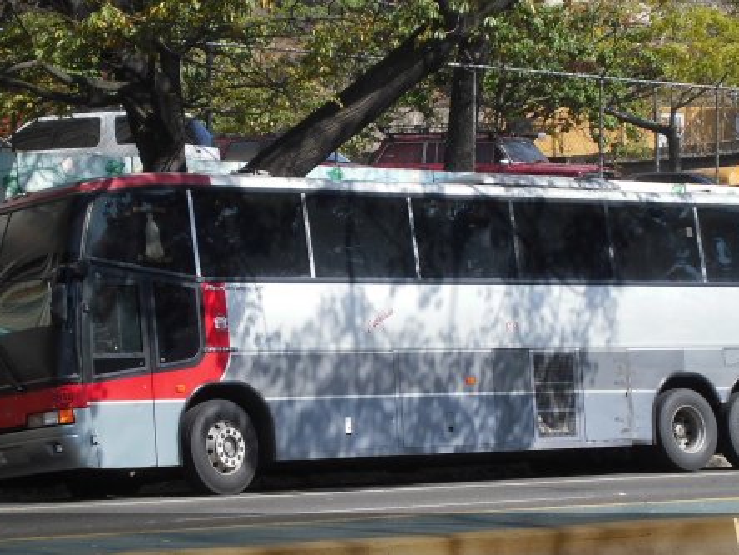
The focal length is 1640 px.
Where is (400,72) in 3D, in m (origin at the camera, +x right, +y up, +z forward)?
(0.38, 2.55, 20.36)

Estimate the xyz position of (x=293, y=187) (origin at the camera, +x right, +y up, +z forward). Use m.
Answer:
(-0.83, 0.98, 17.89)

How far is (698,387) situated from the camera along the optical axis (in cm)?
2091

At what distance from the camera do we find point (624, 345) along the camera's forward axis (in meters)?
20.1

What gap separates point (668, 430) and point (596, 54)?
82.0 feet

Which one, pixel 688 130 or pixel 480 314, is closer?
pixel 480 314

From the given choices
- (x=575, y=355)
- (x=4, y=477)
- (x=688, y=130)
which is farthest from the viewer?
(x=688, y=130)

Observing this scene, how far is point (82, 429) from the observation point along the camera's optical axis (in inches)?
618

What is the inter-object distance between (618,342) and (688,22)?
31520mm

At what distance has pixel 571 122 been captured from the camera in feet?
141

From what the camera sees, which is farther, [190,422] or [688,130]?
[688,130]

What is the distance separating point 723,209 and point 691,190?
53 centimetres

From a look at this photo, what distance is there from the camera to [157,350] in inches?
647

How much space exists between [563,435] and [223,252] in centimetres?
495

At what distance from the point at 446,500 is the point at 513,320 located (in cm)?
452

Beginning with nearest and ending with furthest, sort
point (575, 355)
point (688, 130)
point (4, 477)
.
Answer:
point (4, 477) → point (575, 355) → point (688, 130)

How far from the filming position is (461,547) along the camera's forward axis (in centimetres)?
934

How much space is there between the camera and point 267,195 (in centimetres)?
1770

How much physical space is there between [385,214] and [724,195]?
5432mm

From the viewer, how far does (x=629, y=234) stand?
20475 mm

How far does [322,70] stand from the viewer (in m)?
19.8

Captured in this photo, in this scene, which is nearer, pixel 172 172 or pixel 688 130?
pixel 172 172

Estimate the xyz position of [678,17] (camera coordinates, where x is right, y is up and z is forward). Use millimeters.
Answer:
(9267, 7794, 48995)
